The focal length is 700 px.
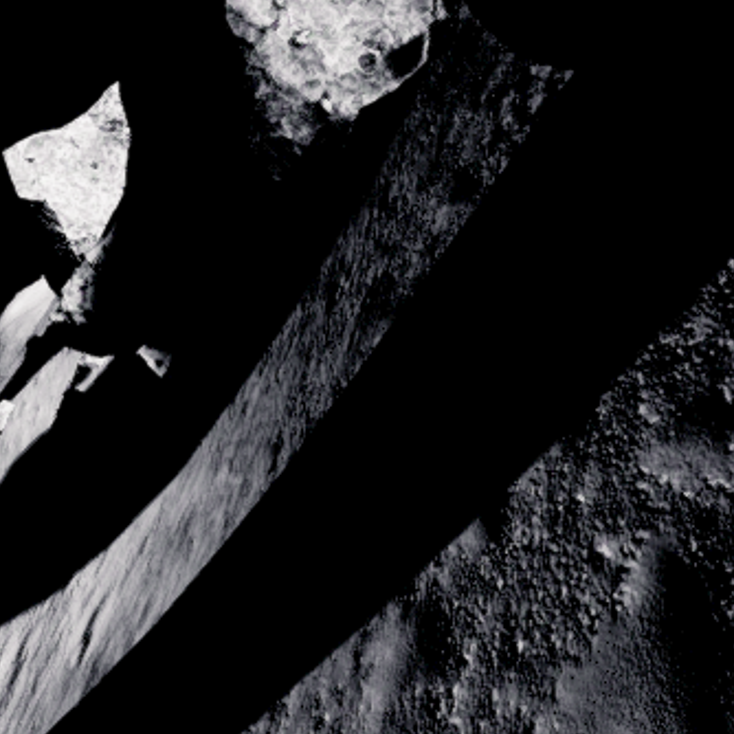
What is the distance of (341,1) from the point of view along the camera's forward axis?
49.1 feet

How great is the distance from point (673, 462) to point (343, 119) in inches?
477

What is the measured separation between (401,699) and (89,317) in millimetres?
15367

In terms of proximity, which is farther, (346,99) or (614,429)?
(346,99)

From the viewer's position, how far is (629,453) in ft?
15.5

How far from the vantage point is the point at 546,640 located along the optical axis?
14.3 ft

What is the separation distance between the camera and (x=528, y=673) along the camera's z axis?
4.33 meters

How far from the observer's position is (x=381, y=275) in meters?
12.5

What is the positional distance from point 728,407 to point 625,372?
1.12m

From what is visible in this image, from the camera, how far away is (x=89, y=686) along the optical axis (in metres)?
14.0

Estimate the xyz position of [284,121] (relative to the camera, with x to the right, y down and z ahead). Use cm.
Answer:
(-171, -500, 1496)

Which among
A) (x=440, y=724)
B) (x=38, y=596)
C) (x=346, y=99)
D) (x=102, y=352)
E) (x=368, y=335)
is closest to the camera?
(x=440, y=724)

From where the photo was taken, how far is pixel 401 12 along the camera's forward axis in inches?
574

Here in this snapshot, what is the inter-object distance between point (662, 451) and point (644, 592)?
38.0 inches

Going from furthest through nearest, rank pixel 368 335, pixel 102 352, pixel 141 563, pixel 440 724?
pixel 102 352, pixel 141 563, pixel 368 335, pixel 440 724

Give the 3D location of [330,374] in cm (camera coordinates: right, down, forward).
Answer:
(-63, 18, 1219)

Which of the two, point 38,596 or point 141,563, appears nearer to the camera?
point 141,563

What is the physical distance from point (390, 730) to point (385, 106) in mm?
12676

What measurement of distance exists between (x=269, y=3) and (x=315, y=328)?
658 centimetres

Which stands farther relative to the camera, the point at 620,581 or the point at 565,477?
the point at 565,477

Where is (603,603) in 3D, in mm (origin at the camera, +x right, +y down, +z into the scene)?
(1407, 1420, 4111)

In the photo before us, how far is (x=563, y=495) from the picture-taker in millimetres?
5081

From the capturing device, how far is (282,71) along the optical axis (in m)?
14.8
